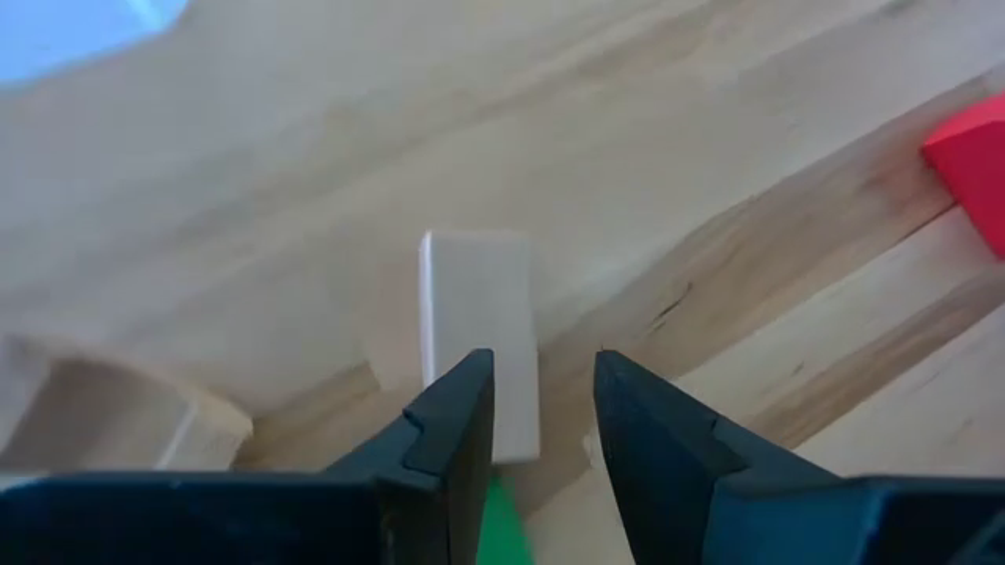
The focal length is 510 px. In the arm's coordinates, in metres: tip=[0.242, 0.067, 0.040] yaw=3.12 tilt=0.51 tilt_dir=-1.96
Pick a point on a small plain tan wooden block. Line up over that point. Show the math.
Small plain tan wooden block: pixel (476, 314)
Where the gripper would land: (509, 369)
Error right in the picture ≈ -0.009 m
Error up in the picture ≈ 0.017 m
Picture right, in the arm's axes = (cos(yaw), sin(yaw)) = (cos(3.12), sin(3.12)) = (-1.000, 0.022)
Picture up, in the arm's axes = (-sin(yaw), cos(yaw)) = (-0.022, -1.000)
Move = error right * picture right + error up * picture up = -0.009 * (-1.000, 0.022) + 0.017 * (-0.022, -1.000) = (0.009, -0.017) m
Goal = tip + move = (0.242, 0.067) + (0.009, -0.017) = (0.251, 0.050) m
Length of the move = sqrt(0.009^2 + (-0.017)^2) = 0.019 m
Lined up already (within 0.02 m)? 0.019 < 0.02, so yes
